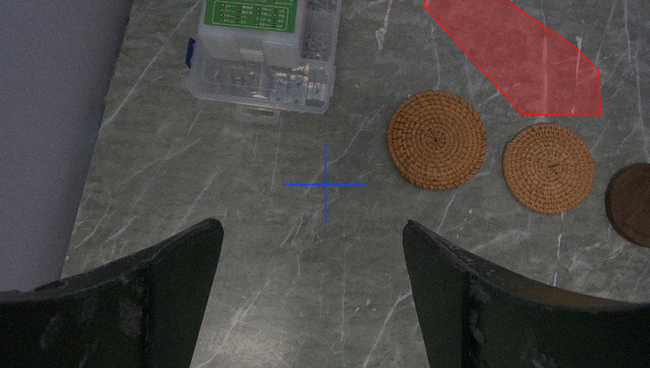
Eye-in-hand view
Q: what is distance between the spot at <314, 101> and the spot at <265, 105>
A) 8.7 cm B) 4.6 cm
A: B) 4.6 cm
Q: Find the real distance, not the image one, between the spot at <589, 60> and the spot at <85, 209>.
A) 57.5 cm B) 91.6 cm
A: A) 57.5 cm
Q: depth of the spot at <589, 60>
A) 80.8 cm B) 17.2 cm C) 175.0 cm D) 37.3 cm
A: D) 37.3 cm
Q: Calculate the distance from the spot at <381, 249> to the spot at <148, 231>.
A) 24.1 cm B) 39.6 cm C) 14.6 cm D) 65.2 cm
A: A) 24.1 cm
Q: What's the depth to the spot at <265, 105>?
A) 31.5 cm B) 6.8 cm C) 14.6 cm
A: A) 31.5 cm
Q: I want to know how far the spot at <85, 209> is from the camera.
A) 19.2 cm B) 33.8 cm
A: B) 33.8 cm
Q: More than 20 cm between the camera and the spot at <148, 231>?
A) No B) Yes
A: B) Yes
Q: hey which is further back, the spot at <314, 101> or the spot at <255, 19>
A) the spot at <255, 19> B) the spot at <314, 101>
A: B) the spot at <314, 101>
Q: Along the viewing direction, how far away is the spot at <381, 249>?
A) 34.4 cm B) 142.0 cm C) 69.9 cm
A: A) 34.4 cm
